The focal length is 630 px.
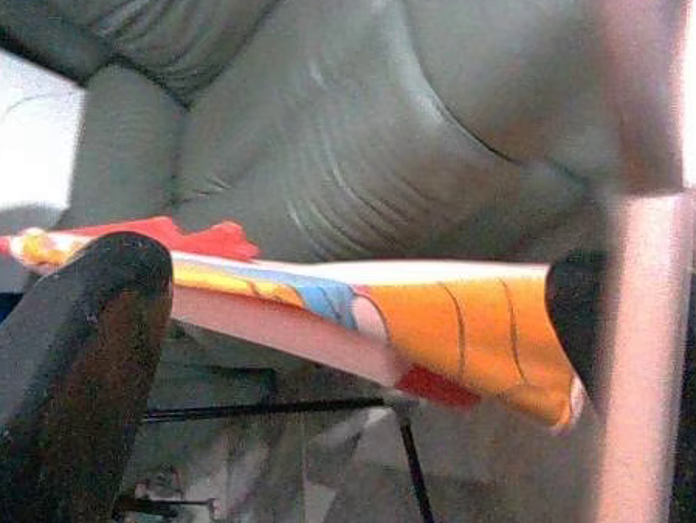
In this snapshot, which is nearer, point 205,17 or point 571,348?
point 571,348

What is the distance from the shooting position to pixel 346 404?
104.2cm

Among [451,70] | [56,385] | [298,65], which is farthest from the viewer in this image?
[298,65]

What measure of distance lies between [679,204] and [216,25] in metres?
1.006

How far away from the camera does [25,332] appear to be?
0.218 ft

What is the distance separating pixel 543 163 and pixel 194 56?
61.8 centimetres

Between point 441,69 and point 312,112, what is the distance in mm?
205

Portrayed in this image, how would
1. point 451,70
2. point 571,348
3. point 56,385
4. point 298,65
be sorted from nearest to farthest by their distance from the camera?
point 56,385, point 571,348, point 451,70, point 298,65

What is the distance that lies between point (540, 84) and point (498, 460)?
1.809ft

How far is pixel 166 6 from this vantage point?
963mm

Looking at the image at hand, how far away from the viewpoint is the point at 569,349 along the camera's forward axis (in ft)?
0.299

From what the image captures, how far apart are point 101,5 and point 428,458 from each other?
0.889 metres

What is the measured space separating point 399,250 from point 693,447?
658 mm

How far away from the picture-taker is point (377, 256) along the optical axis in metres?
0.728

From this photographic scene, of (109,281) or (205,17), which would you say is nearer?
(109,281)

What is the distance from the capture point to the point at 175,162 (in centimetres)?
104.3

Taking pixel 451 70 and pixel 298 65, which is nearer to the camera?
pixel 451 70

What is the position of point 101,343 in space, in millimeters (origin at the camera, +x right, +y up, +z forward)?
(-28, -9, 71)

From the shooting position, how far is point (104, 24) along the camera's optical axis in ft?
3.320

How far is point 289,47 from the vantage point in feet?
2.837

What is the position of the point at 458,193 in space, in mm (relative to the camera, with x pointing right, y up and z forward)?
(115, 72, 663)

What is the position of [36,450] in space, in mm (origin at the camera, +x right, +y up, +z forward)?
(-29, -18, 59)

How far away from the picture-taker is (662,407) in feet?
0.232
